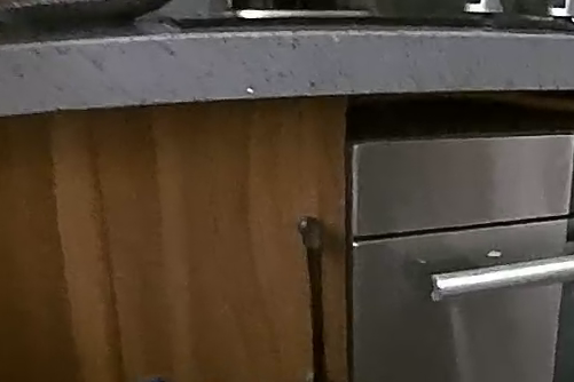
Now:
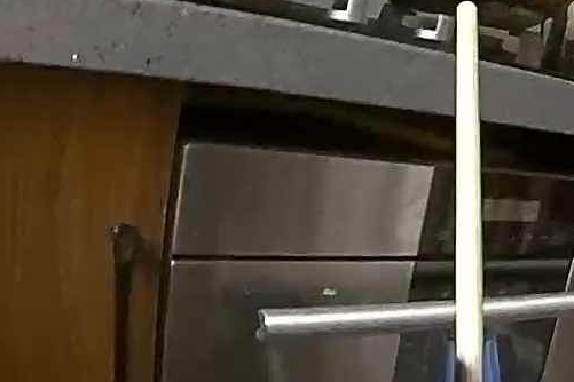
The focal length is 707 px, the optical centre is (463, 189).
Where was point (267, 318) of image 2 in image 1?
[440, 282]
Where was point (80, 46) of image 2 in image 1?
[253, 78]
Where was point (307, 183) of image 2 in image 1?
[466, 162]
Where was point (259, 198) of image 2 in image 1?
[423, 180]
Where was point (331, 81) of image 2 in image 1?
[472, 74]
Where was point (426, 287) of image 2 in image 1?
out of view
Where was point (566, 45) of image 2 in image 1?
out of view
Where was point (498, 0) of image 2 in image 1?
out of view
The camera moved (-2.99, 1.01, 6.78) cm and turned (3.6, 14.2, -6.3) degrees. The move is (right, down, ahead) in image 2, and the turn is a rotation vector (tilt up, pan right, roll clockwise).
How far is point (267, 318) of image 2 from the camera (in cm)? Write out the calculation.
Same point in image 1: (440, 282)
Lens distortion: too large to triangulate
Depth ≈ 43.4 cm
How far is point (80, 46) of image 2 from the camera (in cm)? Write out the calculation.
Same point in image 1: (253, 78)
Lens distortion: too large to triangulate
Depth ≈ 33.2 cm
